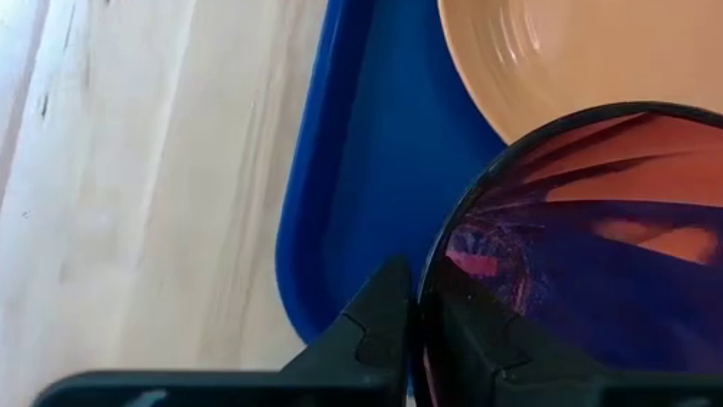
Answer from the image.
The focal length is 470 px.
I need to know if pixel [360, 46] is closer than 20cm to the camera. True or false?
False.
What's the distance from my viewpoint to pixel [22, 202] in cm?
27.9cm.
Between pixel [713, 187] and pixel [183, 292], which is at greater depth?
Pixel [183, 292].
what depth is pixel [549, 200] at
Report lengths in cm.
11.3cm.
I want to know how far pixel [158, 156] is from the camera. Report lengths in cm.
27.3cm.
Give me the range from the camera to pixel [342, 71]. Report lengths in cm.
25.4cm.
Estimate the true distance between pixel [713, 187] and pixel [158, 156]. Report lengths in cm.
26.3cm.
